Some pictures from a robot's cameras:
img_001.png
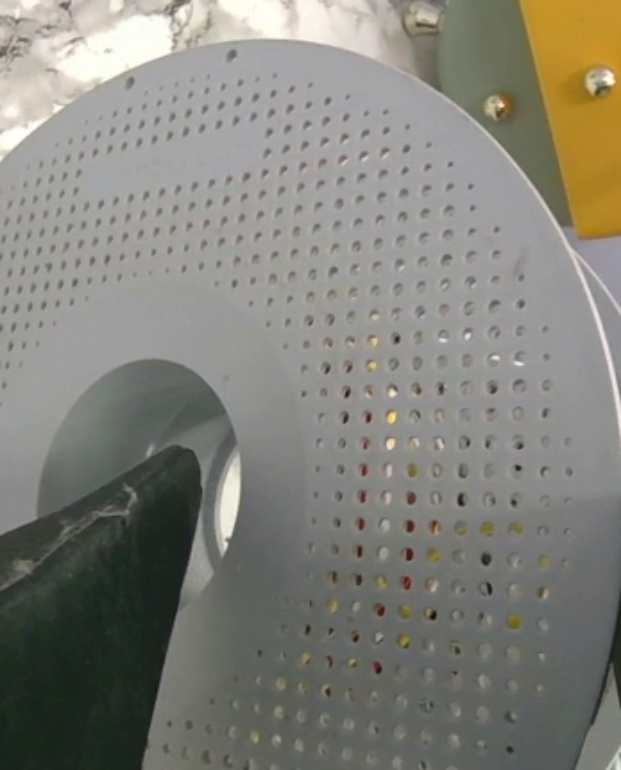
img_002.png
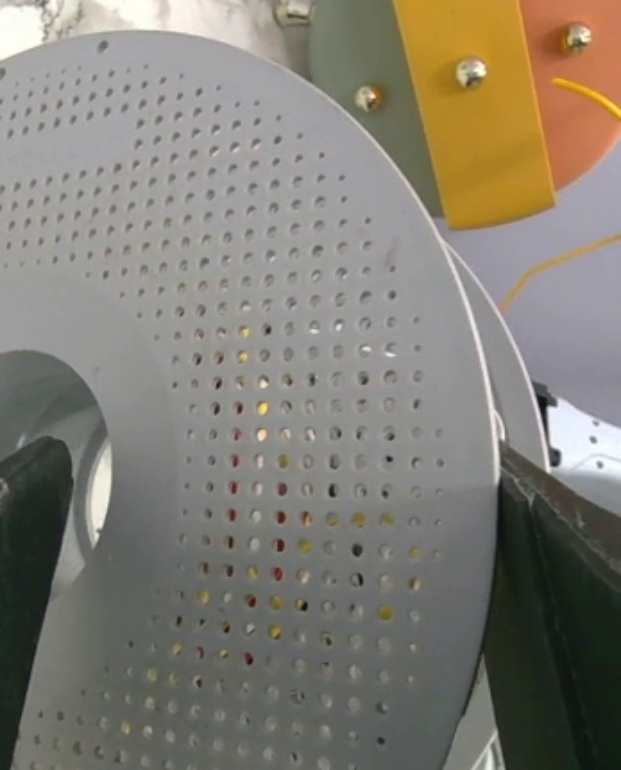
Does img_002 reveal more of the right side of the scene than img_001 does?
yes
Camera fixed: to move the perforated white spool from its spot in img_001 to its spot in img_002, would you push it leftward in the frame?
yes
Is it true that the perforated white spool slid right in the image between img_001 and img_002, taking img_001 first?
no
